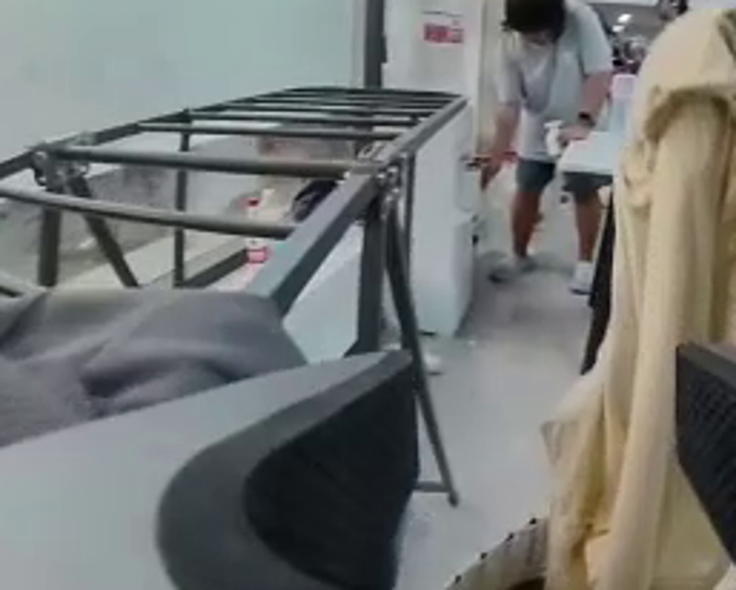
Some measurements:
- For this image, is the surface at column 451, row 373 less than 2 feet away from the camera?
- No
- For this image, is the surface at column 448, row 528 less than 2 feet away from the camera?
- No
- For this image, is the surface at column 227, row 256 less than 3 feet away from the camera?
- No
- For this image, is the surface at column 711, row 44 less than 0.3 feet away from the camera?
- No
